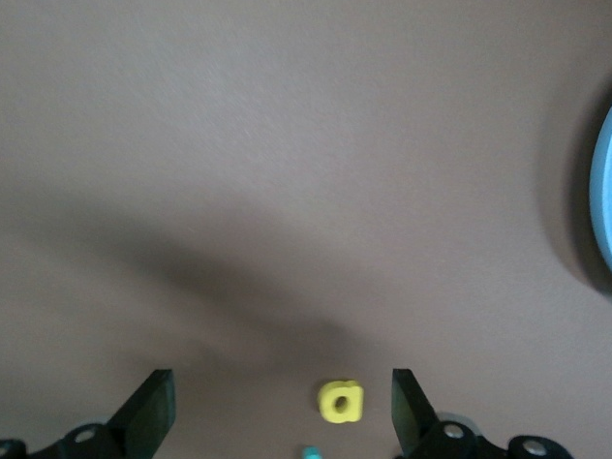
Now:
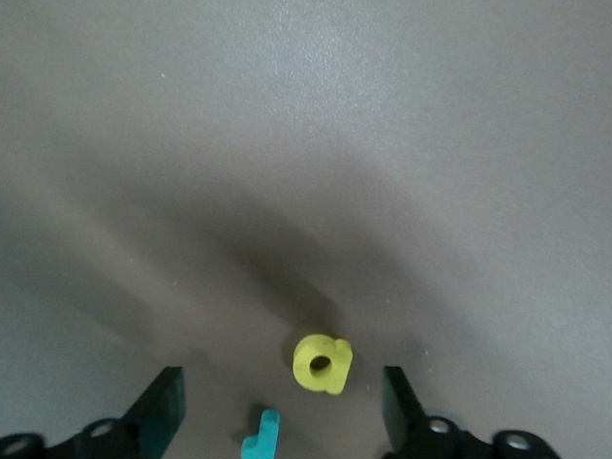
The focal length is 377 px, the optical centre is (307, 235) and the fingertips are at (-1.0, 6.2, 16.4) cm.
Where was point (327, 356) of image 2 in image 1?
[344, 395]
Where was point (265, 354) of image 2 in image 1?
[298, 407]
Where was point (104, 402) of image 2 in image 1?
out of view
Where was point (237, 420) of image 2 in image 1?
out of view
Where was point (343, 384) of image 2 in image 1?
[361, 413]
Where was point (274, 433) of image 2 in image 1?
out of view
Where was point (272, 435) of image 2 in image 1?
out of view
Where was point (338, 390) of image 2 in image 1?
[358, 418]
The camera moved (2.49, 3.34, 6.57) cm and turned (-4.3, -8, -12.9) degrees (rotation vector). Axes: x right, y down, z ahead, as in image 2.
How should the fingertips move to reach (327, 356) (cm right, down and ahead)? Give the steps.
Same point in image 1: (344, 395)
Lens distortion: small
With the camera's turn undone = (344, 395) rotated by (4.3, 8, 12.9) degrees = (362, 375)
Disparity in x = 362 - 327 = 35 px
Pixels from centre = 362 - 307 = 55 px
Depth = (focal length × move right - pixels from centre × move ahead) / disparity = (377 × 2.49 - 55 × 6.57) / 35 = (938.73 - 361.35) / 35 = 577.38 / 35 = 16.5 cm
Right of the camera = (x - centre x) × depth / focal length = (327 - 307) × 16.5 / 377 = 0.9 cm
Down from the camera = (y - centre y) × depth / focal length = (356 - 235) × 16.5 / 377 = 5.3 cm
From the fingertips = (right, down, depth) - fingertips = (0.9, 5.3, 16.5) - (-1.0, 6.2, 16.4) = (1.9, -0.9, 0.1) cm
Is that point where the fingertips would close? yes
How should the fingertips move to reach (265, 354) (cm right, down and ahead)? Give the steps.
Same point in image 1: (298, 407)
Lens distortion: small
With the camera's turn undone = (298, 407) rotated by (4.3, 8, 12.9) degrees = (316, 374)
Disparity in x = 316 - 265 = 51 px
Pixels from centre = 316 - 307 = 9 px
Depth = (focal length × move right - pixels from centre × move ahead) / disparity = (377 × 2.49 - 9 × 6.57) / 51 = (938.73 - 59.13) / 51 = 879.6 / 51 = 17.2 cm
Right of the camera = (x - centre x) × depth / focal length = (265 - 307) × 17.2 / 377 = -1.9 cm
Down from the camera = (y - centre y) × depth / focal length = (354 - 235) × 17.2 / 377 = 5.4 cm
From the fingertips = (right, down, depth) - fingertips = (-1.9, 5.4, 17.2) - (-1.0, 6.2, 16.4) = (-0.9, -0.8, 0.8) cm
Is that point where the fingertips would close? maybe
